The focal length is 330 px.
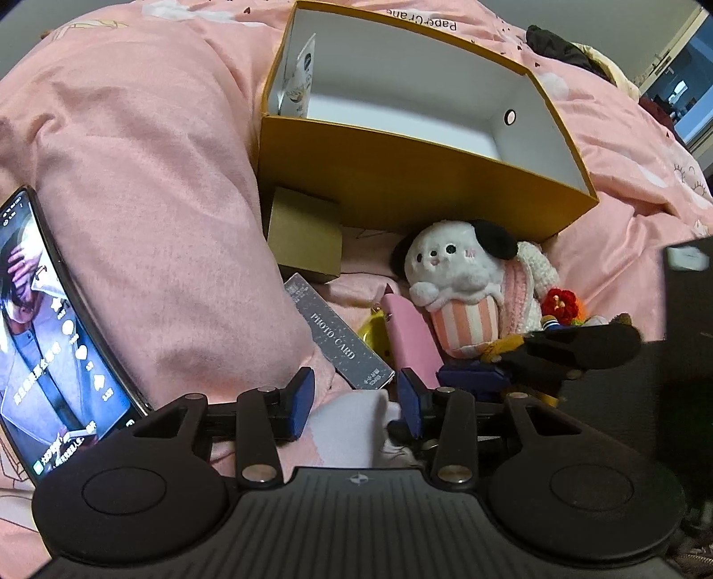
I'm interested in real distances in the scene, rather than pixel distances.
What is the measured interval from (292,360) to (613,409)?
15.8cm

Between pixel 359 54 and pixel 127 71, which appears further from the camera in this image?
pixel 359 54

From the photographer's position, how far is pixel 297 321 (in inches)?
6.80

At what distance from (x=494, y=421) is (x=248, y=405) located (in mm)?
73

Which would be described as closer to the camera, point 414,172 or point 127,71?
point 127,71

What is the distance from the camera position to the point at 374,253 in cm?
29.1

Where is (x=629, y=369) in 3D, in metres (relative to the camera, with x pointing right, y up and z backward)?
(0.137, -0.036, -0.123)

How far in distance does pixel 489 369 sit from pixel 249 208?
0.578 feet

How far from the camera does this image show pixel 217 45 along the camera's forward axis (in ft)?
0.867

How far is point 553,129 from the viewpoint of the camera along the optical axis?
0.292 metres

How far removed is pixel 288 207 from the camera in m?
0.228

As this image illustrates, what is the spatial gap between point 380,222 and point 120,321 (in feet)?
0.739

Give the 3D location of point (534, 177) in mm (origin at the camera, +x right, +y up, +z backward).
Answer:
(140, 96, -225)

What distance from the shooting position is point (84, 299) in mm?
100

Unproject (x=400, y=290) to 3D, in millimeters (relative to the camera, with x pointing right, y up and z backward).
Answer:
(37, 7, -287)

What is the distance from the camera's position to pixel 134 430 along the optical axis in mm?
67

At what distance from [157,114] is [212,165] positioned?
0.045 meters

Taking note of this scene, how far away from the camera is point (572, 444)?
0.060m

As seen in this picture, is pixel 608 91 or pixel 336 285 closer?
pixel 336 285

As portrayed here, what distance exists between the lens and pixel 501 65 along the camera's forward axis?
30.8 centimetres

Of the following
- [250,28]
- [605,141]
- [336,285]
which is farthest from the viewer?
[605,141]

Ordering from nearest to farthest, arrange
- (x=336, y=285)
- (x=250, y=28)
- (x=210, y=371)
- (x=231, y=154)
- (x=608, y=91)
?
(x=210, y=371)
(x=231, y=154)
(x=336, y=285)
(x=250, y=28)
(x=608, y=91)

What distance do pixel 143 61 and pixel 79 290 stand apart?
6.15 inches
